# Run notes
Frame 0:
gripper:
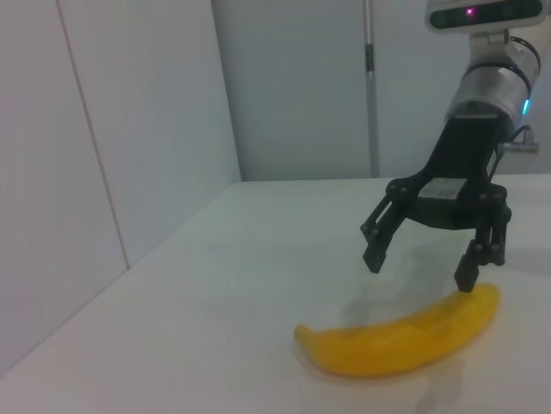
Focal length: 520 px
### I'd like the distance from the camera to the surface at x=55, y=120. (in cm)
52.8 centimetres

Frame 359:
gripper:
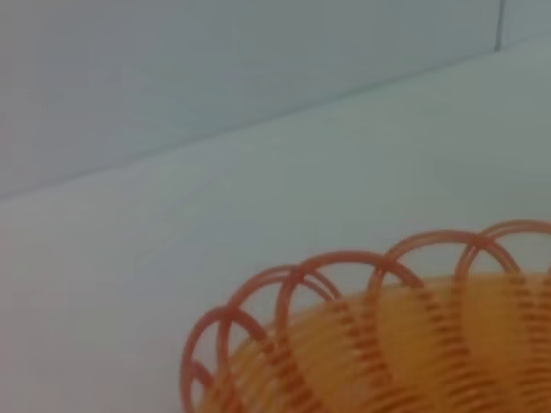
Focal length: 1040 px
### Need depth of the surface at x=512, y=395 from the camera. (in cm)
32.6 centimetres

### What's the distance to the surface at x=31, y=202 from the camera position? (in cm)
46.9 centimetres

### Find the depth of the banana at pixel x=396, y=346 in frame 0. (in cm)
41.7 centimetres

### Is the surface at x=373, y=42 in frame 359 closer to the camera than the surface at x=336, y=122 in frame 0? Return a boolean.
True

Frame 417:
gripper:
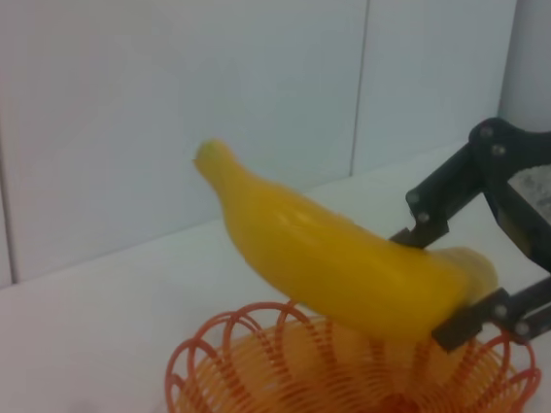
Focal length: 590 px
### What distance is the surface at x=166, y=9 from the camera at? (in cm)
43.2 centimetres

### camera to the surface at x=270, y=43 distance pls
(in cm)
51.9 centimetres

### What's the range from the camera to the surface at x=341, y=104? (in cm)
62.4 centimetres

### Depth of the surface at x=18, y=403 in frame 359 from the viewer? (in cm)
34.3 centimetres

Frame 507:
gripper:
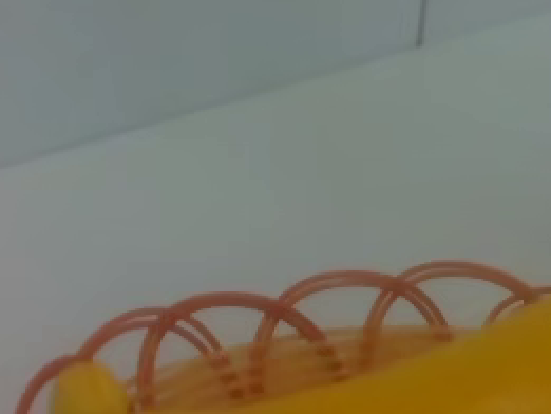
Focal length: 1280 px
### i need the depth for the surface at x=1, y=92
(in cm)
49.1 centimetres

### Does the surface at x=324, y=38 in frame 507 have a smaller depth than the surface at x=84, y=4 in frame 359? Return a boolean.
False

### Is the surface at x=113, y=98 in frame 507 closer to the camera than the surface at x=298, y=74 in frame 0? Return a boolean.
True

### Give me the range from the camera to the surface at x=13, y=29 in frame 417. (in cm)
36.1 centimetres

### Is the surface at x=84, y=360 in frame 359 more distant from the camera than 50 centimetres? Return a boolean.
False

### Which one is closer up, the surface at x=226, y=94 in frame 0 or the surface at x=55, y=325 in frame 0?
The surface at x=55, y=325 in frame 0

